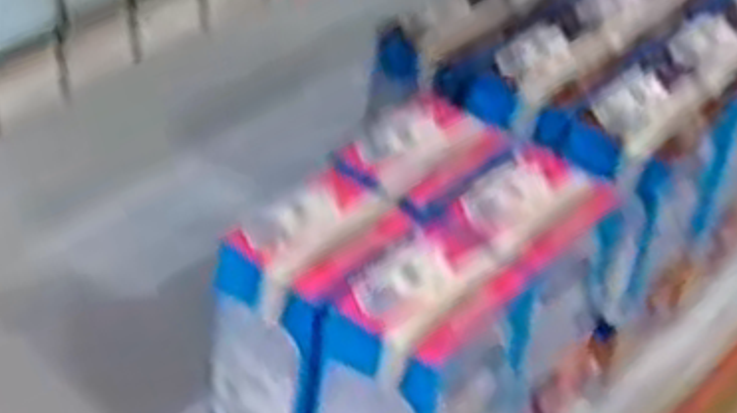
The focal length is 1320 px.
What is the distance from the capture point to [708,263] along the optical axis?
0.511 meters

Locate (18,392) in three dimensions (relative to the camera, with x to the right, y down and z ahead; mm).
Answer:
(-125, 66, 462)

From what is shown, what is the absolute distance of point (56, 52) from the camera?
643 mm

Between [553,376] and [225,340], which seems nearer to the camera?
[225,340]

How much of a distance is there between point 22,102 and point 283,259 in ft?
1.040

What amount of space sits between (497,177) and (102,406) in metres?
0.167

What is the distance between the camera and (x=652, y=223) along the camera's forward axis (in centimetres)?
44.6

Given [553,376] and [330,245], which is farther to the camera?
[553,376]

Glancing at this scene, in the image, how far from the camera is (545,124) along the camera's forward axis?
0.443 m

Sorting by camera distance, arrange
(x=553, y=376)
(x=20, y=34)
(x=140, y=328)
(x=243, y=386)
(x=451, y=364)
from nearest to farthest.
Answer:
(x=451, y=364)
(x=243, y=386)
(x=553, y=376)
(x=140, y=328)
(x=20, y=34)

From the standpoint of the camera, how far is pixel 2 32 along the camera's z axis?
0.608 meters

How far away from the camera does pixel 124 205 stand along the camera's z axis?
536 mm

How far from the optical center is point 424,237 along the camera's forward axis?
14.90 inches

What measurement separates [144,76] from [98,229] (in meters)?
0.179

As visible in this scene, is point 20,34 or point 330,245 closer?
point 330,245

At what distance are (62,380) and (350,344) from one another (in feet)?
0.509

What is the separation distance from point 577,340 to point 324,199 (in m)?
0.107

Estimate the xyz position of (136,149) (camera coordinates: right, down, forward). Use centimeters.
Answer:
(-10.3, -2.5, 58.2)

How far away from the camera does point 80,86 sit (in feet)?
2.156

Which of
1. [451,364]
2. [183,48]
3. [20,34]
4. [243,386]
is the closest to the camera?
[451,364]

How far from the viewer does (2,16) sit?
0.604 meters

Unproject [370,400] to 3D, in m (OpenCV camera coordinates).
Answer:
(0.001, 0.053, 0.363)

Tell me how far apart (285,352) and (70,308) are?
141 millimetres
